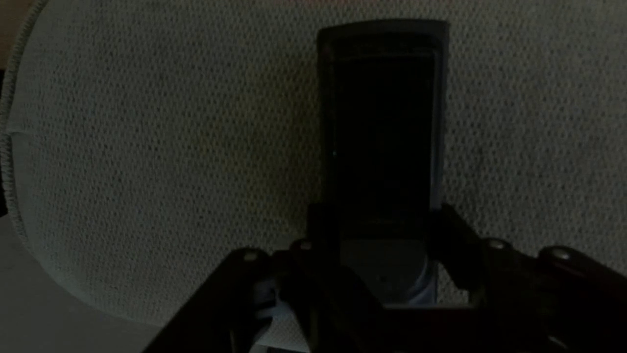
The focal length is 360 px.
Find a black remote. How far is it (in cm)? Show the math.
Location: (384, 142)
Endpoints: (323, 159), (442, 164)
Apparent span = √((442 − 323)² + (164 − 159)²) = 119 px
Physical span ≈ 5.0 cm
Distance from the camera = focal length × physical span / apparent span = 360 × 5.0 / 119 = 15.1 cm
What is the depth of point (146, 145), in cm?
17.5
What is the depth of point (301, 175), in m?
0.170
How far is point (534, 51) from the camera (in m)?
0.161
